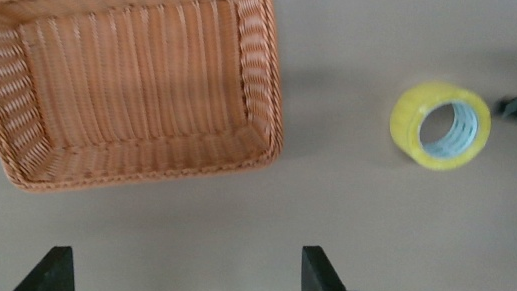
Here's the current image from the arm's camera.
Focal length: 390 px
How far is the brown wicker basket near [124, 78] from the tool's pointing line, up or down, in the wrist camera image? That's 7.1 cm up, gripper frame.
Determine the left-right offset of the brown wicker basket from the fingertips. 10.4 cm to the left to line up with the brown wicker basket.
18 cm forward along the gripper axis — would that still leave it short of the brown wicker basket? Write 1 for yes and 0 for no. 1
